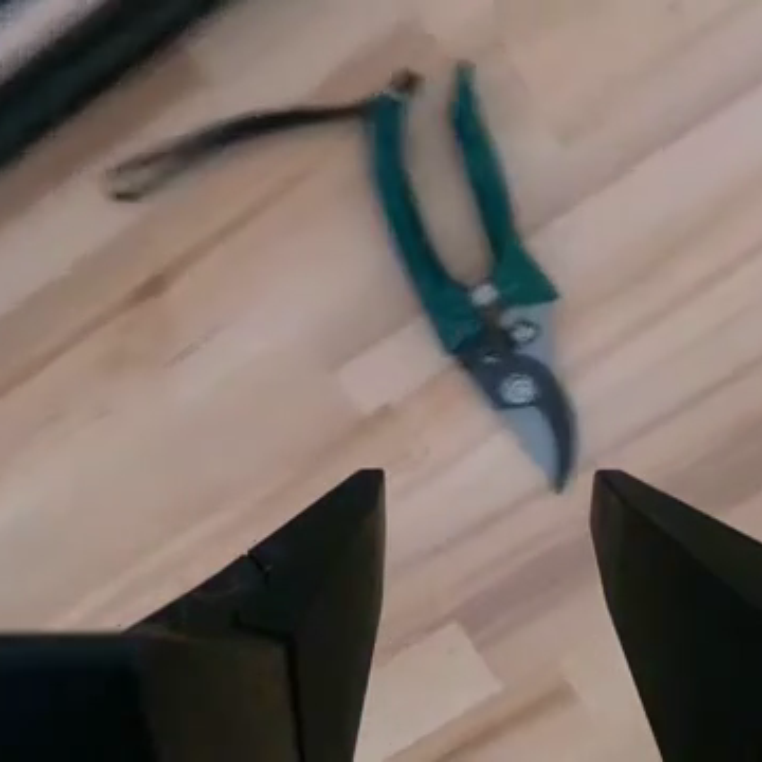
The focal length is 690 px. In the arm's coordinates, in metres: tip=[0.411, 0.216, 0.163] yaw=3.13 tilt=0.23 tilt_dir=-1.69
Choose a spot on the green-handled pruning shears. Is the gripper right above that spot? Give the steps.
Green-handled pruning shears: pixel (519, 390)
Going straight down, the gripper lands at: (447, 383)
Offset right in the image ≈ 0.028 m
Offset up in the image ≈ -0.003 m
Image right, in the arm's axes = (cos(yaw), sin(yaw)) = (cos(3.13), sin(3.13)) = (-1.000, 0.012)
Image up, in the arm's axes = (-sin(yaw), cos(yaw)) = (-0.012, -1.000)
Move = offset right · image right + offset up · image up = 0.028 · (-1.000, 0.012) + (-0.003) · (-0.012, -1.000) = (-0.028, 0.003) m
New position = tip + move = (0.411, 0.216) + (-0.028, 0.003) = (0.383, 0.219) m
Length of the move = √((-0.028)² + 0.003²) = 0.028 m
Lined up (within 0.02 m)? 0.028 ≥ 0.02, so no
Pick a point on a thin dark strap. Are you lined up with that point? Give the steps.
Thin dark strap: pixel (257, 123)
Going straight down, the gripper lands at: (447, 383)
Offset right in the image ≈ -0.071 m
Offset up in the image ≈ 0.098 m
Image right, in the arm's axes = (cos(yaw), sin(yaw)) = (cos(3.13), sin(3.13)) = (-1.000, 0.012)
Image up, in the arm's axes = (-sin(yaw), cos(yaw)) = (-0.012, -1.000)
Move = offset right · image right + offset up · image up = -0.071 · (-1.000, 0.012) + 0.098 · (-0.012, -1.000) = (0.070, -0.099) m
New position = tip + move = (0.411, 0.216) + (0.070, -0.099) = (0.481, 0.117) m
Length of the move = √(0.070² + (-0.099)²) = 0.121 m
Lined up (within 0.02 m)? 0.121 ≥ 0.02, so no
